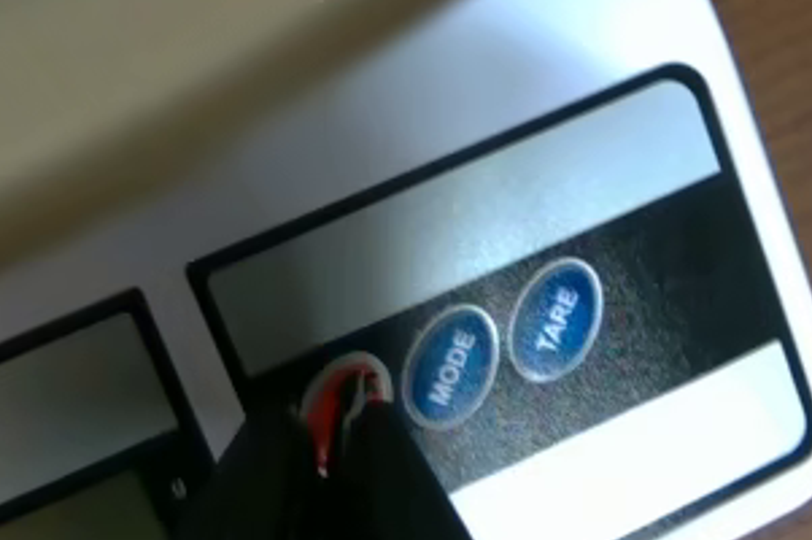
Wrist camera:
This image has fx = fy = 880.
- the white scale located at column 495, row 222 distance to camera (inches): 4
